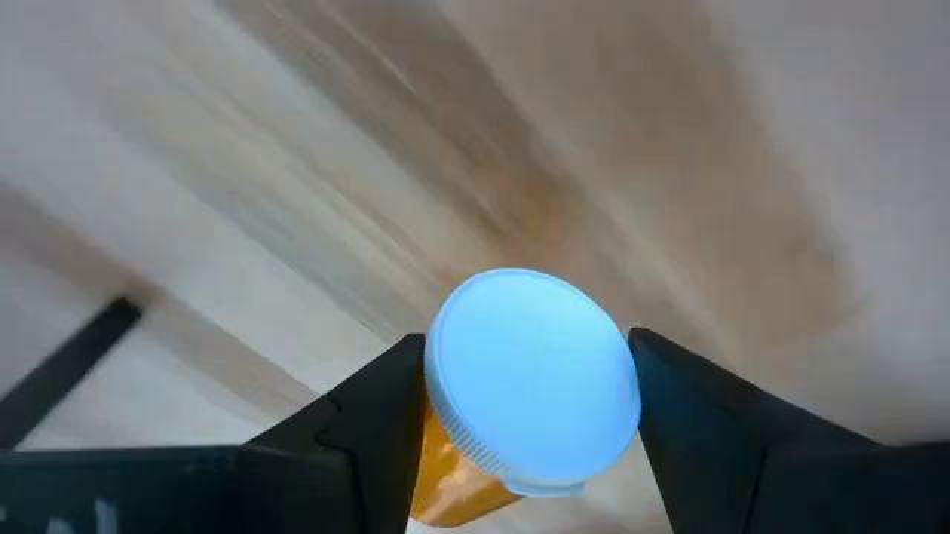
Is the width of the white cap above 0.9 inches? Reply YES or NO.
YES.
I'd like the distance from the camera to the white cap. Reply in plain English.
I'd estimate 3.7 inches.
